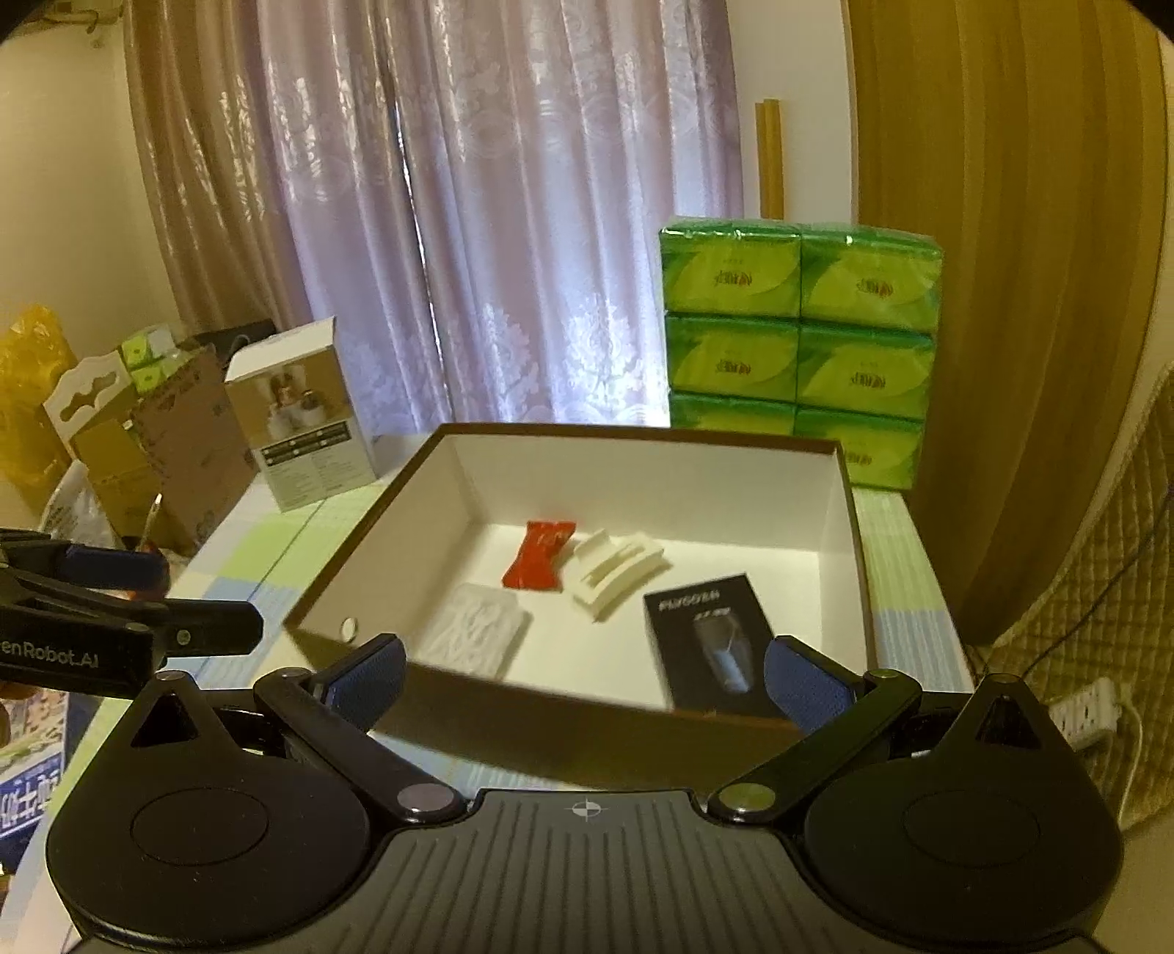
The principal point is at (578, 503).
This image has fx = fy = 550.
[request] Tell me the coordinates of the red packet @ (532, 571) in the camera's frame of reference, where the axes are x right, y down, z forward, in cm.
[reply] (-4.5, 5.6, 46.3)
